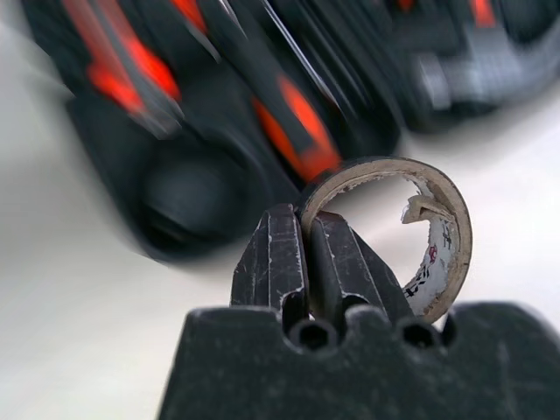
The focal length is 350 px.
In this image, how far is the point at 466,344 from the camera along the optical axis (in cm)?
5.5

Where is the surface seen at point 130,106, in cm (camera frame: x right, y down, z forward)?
(-6.8, -4.8, 16.5)

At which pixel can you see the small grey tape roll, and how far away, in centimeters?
(457, 229), 10.0 centimeters

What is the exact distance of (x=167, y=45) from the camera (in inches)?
7.05

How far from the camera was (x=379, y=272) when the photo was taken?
7.2 cm

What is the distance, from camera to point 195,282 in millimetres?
157

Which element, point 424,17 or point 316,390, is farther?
point 424,17

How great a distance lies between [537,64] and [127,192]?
0.739ft

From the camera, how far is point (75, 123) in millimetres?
155

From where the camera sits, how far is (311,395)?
0.048 metres

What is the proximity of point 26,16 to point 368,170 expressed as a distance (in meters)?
0.188

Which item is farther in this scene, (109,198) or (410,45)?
(410,45)

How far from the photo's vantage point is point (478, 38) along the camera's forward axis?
0.624 ft

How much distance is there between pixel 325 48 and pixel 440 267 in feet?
0.430

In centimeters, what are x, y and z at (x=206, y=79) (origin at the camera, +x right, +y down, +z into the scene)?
(-3.4, -6.4, 17.3)

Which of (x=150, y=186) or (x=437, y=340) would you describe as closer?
(x=437, y=340)

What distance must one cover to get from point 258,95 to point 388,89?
0.066 metres

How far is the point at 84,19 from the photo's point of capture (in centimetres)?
17.4
